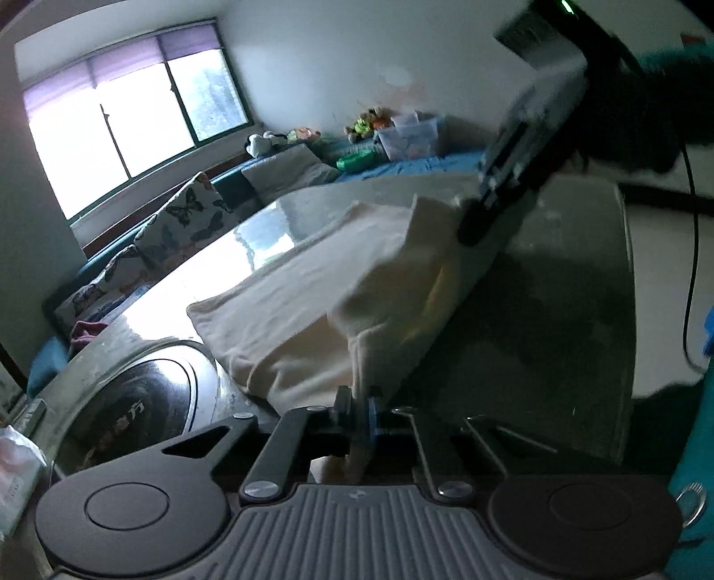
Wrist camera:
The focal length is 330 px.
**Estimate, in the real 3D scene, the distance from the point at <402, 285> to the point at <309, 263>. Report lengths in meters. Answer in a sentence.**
In the real scene, the point at <402, 285> and the point at <309, 263> are separated by 0.189 meters, point to point.

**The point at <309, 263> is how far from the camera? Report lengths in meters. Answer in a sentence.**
In this image, the depth of the point at <309, 263> is roughly 0.372 meters.

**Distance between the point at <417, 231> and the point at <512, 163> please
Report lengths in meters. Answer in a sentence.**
A straight line from the point at <417, 231> to the point at <512, 163> would be 0.077 meters long.

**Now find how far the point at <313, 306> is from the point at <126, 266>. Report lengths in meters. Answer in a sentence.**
A string stretched from the point at <126, 266> to the point at <313, 306> would measure 1.686 meters.

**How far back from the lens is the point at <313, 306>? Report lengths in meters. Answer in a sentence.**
Looking through the camera, the point at <313, 306> is about 0.292 meters away.

